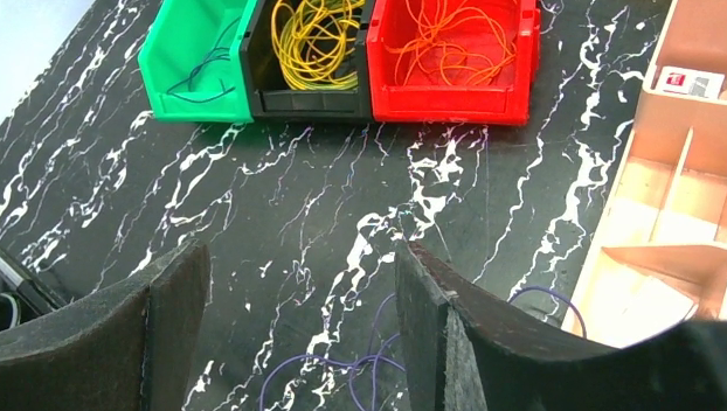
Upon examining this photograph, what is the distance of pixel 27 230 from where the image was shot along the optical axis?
21.76 inches

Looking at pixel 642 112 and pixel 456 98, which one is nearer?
pixel 642 112

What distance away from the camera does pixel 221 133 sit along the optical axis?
0.513 meters

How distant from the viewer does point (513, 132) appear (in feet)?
1.349

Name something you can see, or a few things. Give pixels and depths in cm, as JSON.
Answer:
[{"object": "red bin", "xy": [461, 95], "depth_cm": 38.7}, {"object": "black bin", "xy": [264, 36], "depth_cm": 45.7}]

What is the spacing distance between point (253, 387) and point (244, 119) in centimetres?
23.7

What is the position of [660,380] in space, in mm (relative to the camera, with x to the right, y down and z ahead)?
(23, 14, 41)

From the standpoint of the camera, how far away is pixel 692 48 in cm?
35.9

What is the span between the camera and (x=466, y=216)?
1.296 ft

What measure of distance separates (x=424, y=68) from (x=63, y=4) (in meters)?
0.581

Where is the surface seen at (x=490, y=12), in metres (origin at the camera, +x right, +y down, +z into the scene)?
(0.113, -0.175, 0.461)

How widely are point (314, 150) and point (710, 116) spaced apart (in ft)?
0.964

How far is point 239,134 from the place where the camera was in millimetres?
504

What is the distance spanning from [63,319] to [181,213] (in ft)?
1.392

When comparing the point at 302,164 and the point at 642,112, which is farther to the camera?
the point at 302,164

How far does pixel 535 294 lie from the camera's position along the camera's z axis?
14.05 inches

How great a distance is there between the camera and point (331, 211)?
1.425ft

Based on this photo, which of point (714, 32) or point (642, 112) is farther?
point (714, 32)
